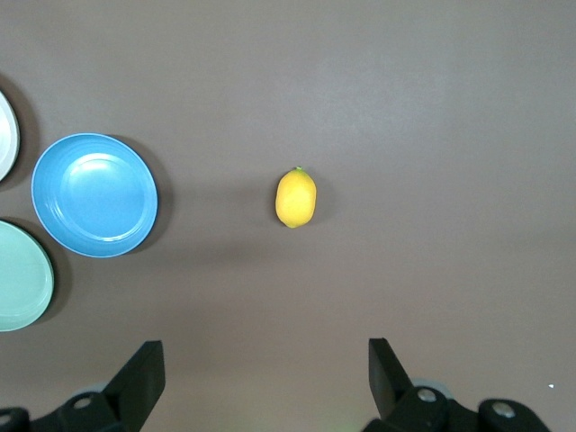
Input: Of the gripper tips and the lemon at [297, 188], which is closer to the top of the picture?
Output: the lemon at [297, 188]
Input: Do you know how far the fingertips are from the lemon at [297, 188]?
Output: ~356 millimeters
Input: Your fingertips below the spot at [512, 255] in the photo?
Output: yes
